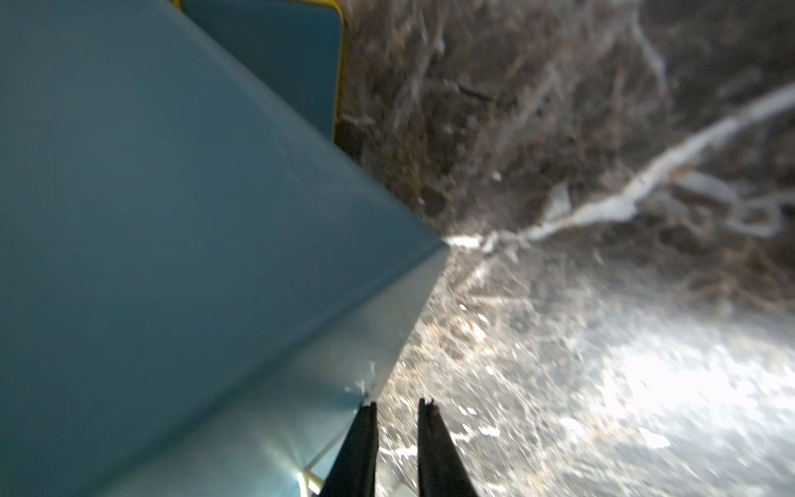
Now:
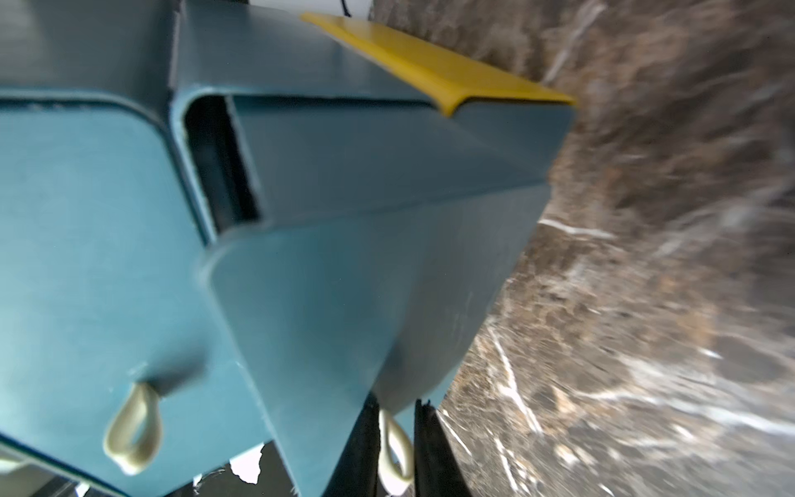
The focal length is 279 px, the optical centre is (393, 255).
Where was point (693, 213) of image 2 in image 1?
[397, 95]
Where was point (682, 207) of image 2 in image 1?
[393, 91]
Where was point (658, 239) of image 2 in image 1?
[388, 120]
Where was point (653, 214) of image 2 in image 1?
[383, 100]
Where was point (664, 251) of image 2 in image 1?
[392, 129]
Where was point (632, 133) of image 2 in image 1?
[365, 32]
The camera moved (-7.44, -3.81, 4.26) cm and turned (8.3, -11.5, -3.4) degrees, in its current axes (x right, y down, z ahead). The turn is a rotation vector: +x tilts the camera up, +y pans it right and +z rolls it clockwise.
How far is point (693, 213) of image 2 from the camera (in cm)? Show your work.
Match in image 1: (397, 95)
Lens distortion: small, but non-square pixels can throw off triangulation
Depth: about 10.1 cm
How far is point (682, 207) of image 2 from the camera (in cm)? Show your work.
Match in image 1: (393, 91)
Lens distortion: small, but non-square pixels can throw off triangulation
Depth: about 10.3 cm
